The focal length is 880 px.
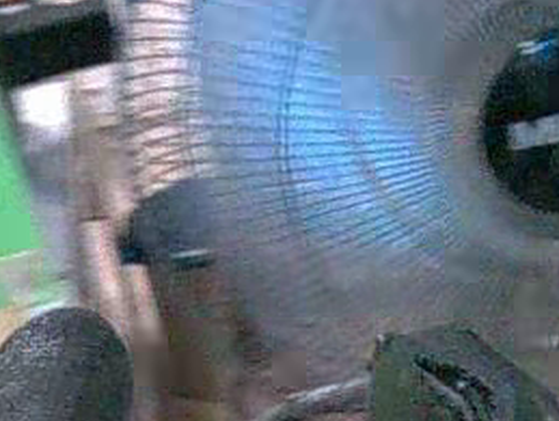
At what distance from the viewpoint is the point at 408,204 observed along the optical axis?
0.47 metres

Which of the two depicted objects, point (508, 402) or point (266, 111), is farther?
point (266, 111)

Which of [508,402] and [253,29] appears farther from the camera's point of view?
[253,29]

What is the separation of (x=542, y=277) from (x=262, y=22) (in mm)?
203

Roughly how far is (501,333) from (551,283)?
3.8 centimetres

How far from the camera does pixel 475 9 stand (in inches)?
17.33

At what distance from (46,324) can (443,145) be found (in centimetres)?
39.0

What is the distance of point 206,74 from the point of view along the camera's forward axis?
0.47 metres

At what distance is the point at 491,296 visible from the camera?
49.6cm

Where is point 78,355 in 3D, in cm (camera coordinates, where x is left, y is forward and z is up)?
(2.0, 8.3, -1.4)

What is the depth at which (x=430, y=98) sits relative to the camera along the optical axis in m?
0.45

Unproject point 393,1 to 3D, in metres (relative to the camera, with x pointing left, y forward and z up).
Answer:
(-0.054, 0.442, 0.100)

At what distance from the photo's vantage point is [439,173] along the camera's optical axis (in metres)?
0.47

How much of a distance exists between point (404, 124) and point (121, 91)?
0.530 feet

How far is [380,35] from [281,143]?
0.241 feet

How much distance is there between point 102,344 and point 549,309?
0.45 m

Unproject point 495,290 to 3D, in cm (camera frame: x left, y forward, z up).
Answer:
(-11.7, 49.4, -4.4)

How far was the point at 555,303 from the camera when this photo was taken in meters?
0.50

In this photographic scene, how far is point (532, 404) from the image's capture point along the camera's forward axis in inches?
3.05

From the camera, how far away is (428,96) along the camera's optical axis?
0.45 m
